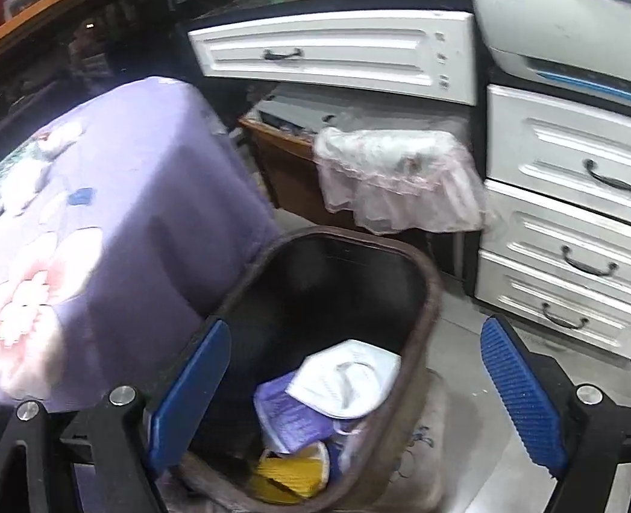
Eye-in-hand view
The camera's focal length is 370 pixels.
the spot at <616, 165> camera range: 37.6cm
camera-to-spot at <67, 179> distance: 34.5cm
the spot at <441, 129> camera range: 59.4cm
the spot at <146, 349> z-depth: 28.4cm
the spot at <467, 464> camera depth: 63.0cm
